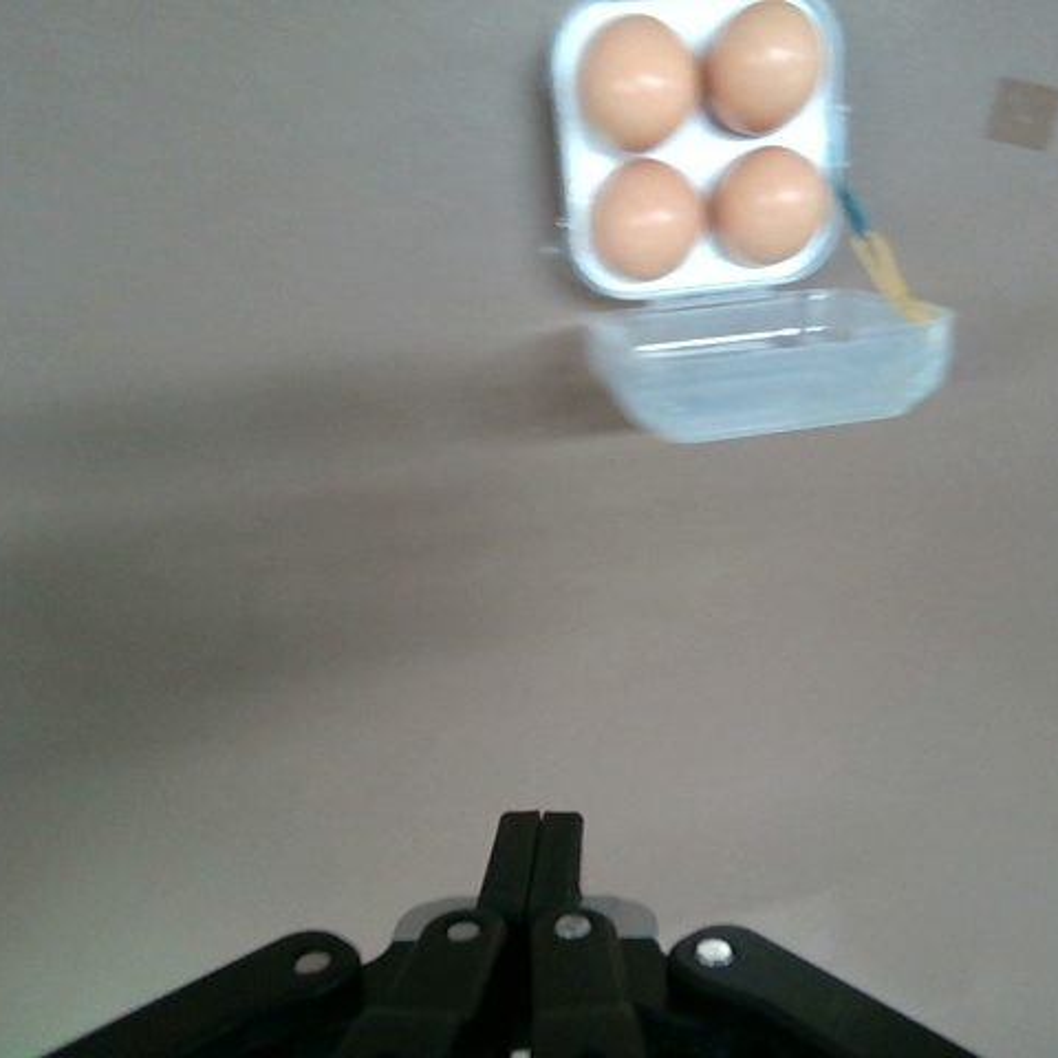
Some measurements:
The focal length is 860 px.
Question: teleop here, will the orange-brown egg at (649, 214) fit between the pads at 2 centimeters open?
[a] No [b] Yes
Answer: a

